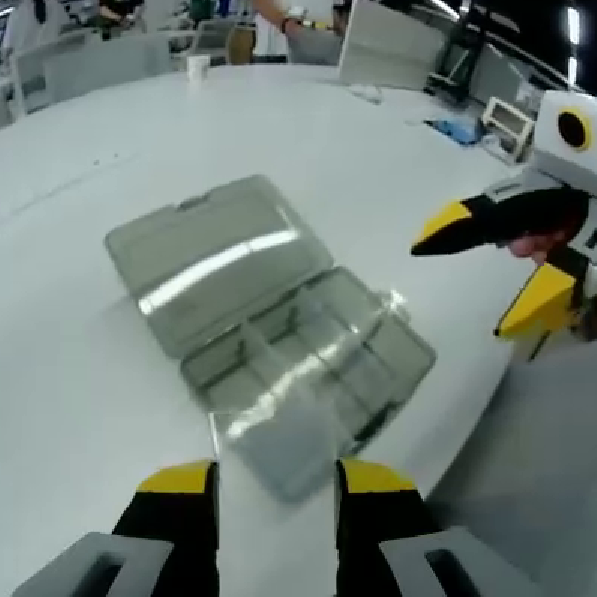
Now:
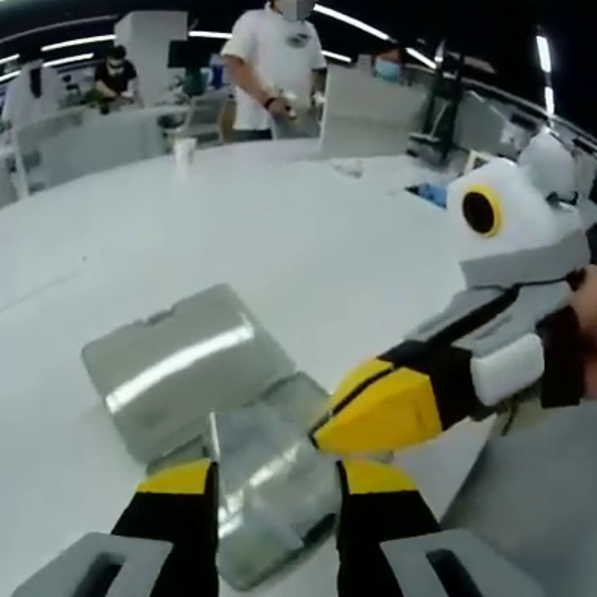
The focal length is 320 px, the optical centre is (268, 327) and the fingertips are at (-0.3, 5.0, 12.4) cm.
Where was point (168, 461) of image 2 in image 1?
[205, 354]
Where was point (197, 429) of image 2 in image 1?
[234, 320]
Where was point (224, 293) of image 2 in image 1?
[261, 184]
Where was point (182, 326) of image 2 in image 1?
[216, 214]
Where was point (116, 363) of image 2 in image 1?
[144, 250]
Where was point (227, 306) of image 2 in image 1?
[264, 198]
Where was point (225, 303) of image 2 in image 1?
[262, 195]
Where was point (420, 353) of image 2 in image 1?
[494, 210]
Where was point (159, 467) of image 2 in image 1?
[194, 364]
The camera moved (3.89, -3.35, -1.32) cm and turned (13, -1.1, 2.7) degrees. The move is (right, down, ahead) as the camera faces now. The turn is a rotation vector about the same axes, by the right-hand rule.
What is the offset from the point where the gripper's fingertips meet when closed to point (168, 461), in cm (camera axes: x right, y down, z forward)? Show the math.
Match in image 1: (205, 354)
Lens distortion: too large to triangulate
Depth ~ 22.0 cm
Right of the camera ~ -7.6 cm
Down from the camera ~ 10.2 cm
From the fingertips = (right, down, depth) - fingertips = (-7.6, 10.2, 22.0) - (-0.3, 5.0, 12.4) = (-7.3, 5.2, 9.6) cm
Between the fingers? no
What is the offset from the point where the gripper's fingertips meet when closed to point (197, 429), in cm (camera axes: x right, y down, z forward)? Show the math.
Match in image 1: (234, 320)
Lens distortion: too large to triangulate
Depth ~ 24.1 cm
Right of the camera ~ -5.7 cm
Down from the camera ~ 8.1 cm
From the fingertips = (right, down, depth) - fingertips = (-5.7, 8.1, 24.1) - (-0.3, 5.0, 12.4) = (-5.4, 3.1, 11.7) cm
Between the fingers? no
